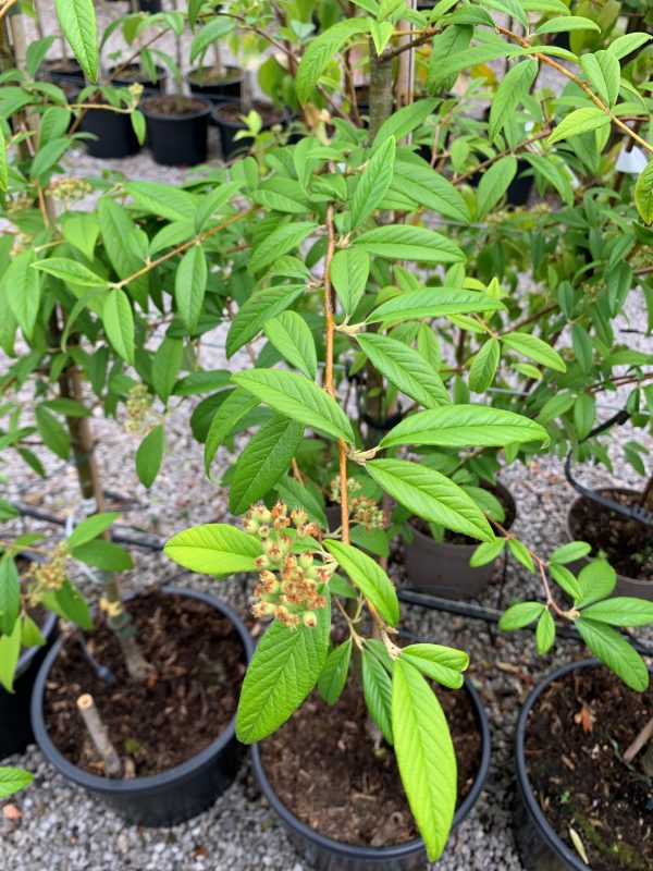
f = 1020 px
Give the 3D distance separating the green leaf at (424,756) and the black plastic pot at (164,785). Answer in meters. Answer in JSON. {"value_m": 0.600}
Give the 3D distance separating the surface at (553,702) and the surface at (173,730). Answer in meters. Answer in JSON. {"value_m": 0.433}
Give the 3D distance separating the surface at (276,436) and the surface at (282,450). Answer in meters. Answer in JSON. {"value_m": 0.010}
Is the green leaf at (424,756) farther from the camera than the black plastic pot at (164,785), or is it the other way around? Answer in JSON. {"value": "black plastic pot"}
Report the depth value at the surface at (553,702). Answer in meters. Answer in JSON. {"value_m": 1.152}
